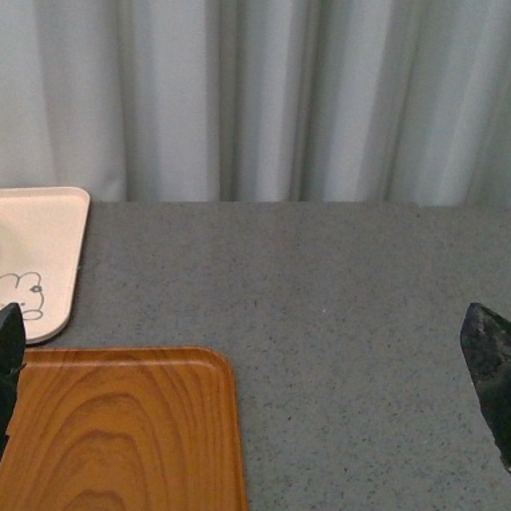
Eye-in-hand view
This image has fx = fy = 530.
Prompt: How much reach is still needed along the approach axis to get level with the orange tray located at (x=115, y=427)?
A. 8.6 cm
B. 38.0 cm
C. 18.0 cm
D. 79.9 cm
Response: C

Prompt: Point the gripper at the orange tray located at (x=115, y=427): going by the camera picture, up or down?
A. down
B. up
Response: A

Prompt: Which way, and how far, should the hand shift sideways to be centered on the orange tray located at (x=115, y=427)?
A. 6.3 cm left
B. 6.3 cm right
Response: A

